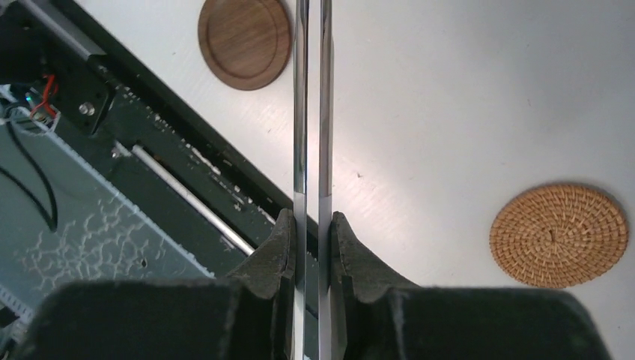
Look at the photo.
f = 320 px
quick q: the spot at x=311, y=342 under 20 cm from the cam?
No

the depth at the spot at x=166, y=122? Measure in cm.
33.8 cm

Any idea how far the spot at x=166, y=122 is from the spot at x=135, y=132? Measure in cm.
4.5 cm

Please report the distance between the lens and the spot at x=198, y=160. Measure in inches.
13.5 in

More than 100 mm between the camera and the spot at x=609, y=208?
Yes

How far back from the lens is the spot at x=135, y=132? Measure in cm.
35.2 cm

